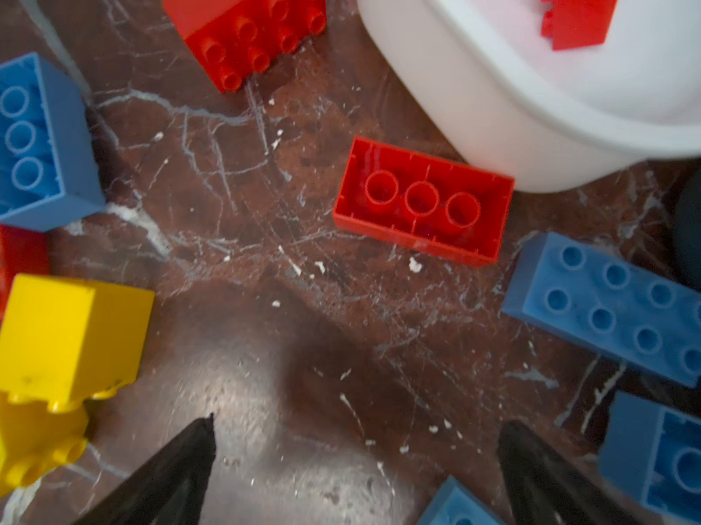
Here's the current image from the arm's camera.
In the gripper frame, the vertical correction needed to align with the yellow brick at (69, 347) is 1.6cm up.
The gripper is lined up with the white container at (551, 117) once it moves 5.0cm to the right and 8.5cm up.
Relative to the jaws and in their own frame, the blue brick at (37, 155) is 13.5cm to the left, 6.9cm up and 7.4cm forward.
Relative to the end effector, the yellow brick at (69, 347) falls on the left.
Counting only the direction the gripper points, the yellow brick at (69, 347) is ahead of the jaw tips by 2.1cm.
